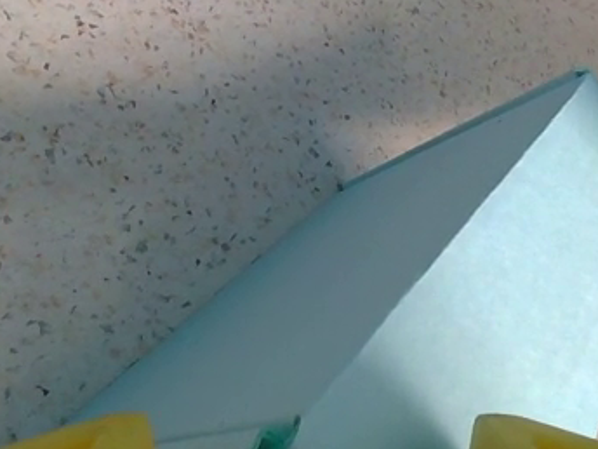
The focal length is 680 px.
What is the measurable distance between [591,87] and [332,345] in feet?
0.379

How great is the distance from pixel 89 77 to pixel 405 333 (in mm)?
139

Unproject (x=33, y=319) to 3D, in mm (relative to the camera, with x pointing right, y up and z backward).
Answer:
(-66, -24, -170)

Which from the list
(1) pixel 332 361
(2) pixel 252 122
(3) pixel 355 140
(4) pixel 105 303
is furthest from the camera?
(3) pixel 355 140

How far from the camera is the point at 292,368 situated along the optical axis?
105mm

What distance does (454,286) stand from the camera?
11.2 centimetres

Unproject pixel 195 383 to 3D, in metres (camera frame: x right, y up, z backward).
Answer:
(-0.020, -0.030, -0.130)

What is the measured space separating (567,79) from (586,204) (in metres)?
0.056

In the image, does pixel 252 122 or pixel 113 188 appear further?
pixel 252 122

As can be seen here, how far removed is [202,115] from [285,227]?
4.7cm

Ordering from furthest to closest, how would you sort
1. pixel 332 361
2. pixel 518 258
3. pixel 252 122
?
1. pixel 252 122
2. pixel 518 258
3. pixel 332 361

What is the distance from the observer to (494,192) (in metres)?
0.129

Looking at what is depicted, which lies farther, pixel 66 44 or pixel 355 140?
pixel 355 140

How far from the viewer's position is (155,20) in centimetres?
22.3

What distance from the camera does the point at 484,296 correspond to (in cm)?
11.4

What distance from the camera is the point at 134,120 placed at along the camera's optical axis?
0.676ft

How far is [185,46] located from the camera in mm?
228

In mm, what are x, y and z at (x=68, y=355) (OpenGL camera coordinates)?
(-59, -33, -173)

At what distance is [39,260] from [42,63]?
58 millimetres

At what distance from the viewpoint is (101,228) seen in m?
0.189

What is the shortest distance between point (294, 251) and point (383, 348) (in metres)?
0.096

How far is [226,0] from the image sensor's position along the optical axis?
0.810 ft

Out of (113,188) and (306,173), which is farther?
(306,173)
